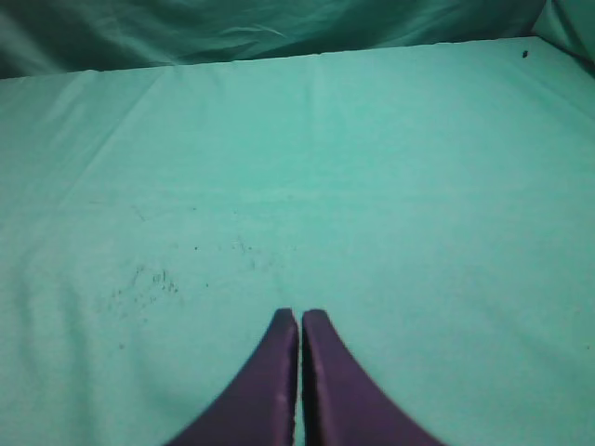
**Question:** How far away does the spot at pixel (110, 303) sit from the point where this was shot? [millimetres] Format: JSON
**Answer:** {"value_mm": 321}

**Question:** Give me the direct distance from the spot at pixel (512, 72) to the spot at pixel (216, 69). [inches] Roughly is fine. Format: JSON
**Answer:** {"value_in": 15}

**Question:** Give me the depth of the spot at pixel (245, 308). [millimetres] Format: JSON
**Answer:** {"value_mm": 303}

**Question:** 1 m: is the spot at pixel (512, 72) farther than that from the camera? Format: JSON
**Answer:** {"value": false}

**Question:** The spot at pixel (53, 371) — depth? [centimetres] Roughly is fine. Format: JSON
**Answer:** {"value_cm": 28}

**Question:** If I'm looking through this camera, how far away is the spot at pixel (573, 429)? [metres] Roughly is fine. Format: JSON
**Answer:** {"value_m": 0.22}

